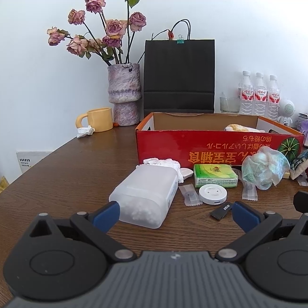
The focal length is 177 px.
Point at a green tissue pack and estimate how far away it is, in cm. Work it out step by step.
Location: (215, 175)
Edge pixels: (194, 175), (237, 175)
Apparent size = 237 - 194 = 43 px
Actual size ≈ 6.8 cm
Distance from the camera = focal length · actual size / apparent size = 177 · 6.8 / 43 = 28.0 cm
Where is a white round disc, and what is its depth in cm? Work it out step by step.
Location: (213, 194)
Edge pixels: (198, 194), (227, 194)
Apparent size = 227 - 198 = 29 px
Actual size ≈ 4.1 cm
Distance from the camera = focal length · actual size / apparent size = 177 · 4.1 / 29 = 25.0 cm
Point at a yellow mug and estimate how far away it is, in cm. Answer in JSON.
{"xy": [99, 120], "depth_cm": 57.9}
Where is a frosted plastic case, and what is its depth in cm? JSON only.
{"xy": [146, 192], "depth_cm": 19.1}
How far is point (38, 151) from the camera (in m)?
0.847
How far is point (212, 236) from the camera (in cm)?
18.3
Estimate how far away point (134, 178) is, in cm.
22.0
